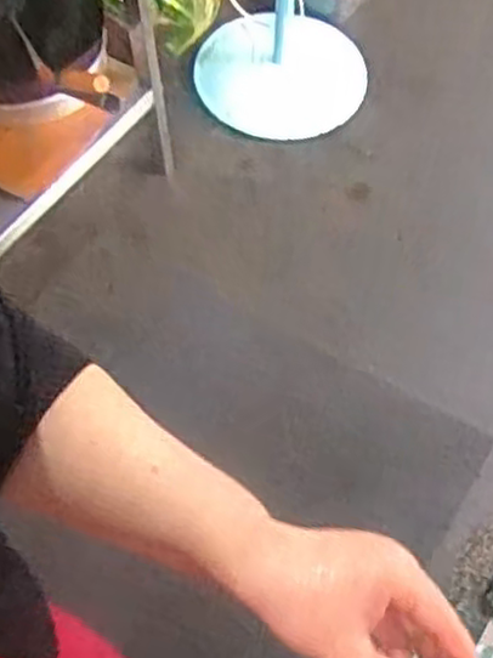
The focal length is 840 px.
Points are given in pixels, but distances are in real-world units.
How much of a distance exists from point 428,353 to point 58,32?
0.954 m

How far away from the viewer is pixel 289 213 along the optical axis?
1.836 meters

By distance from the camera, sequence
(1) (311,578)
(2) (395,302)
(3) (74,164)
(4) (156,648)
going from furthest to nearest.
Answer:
(2) (395,302)
(3) (74,164)
(4) (156,648)
(1) (311,578)

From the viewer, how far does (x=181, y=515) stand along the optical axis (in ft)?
1.423

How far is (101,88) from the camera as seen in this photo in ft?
4.544

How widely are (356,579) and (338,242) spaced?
1.449 metres

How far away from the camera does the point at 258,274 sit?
1838 millimetres

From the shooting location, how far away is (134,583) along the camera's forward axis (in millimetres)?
1376

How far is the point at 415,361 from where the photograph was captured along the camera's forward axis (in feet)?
5.648

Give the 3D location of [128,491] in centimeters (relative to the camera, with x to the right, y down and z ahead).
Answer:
(-6.1, 8.5, 43.7)

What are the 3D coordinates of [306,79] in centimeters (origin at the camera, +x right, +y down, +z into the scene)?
(14.1, -57.5, 200.2)

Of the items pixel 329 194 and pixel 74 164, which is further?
pixel 329 194

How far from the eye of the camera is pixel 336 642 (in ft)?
1.316

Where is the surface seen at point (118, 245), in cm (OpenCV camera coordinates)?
(-27.5, -17.7, 185.3)

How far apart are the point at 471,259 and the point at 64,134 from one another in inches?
32.99

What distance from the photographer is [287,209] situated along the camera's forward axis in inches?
72.04

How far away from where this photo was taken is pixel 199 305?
183.5 centimetres

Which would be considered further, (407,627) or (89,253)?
(89,253)

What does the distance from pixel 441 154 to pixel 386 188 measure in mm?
154

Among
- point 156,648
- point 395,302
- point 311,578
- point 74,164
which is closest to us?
point 311,578

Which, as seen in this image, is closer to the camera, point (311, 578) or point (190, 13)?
point (311, 578)

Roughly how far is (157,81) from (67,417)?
54.47 inches

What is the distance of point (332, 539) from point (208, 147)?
4.931 ft
